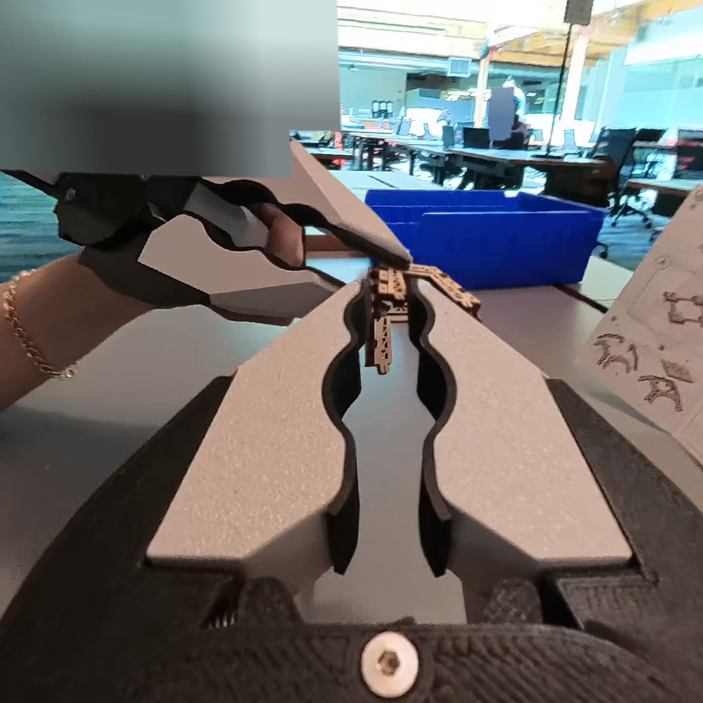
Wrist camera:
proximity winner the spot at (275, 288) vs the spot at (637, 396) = the spot at (275, 288)
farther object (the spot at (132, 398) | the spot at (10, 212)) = the spot at (10, 212)
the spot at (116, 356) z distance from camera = 0.43 m
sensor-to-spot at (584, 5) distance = 2.85 m
